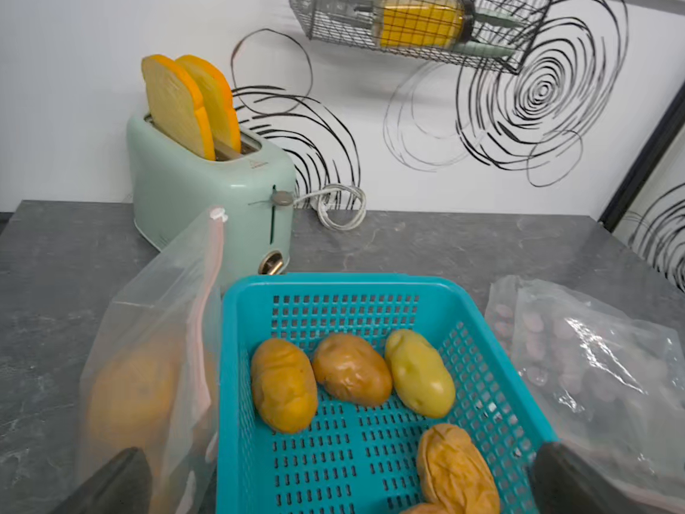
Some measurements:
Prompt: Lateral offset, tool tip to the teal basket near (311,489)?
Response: 0.023 m left.

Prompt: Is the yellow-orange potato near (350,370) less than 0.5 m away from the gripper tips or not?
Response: Yes.

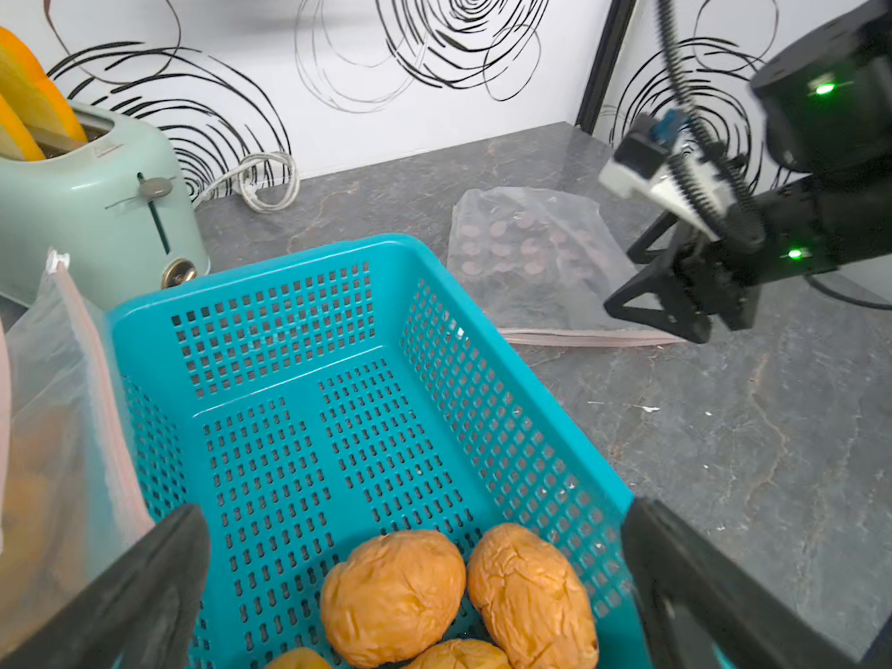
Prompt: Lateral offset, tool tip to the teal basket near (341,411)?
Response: 0.061 m left.

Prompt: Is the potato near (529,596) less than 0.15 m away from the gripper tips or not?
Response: No.

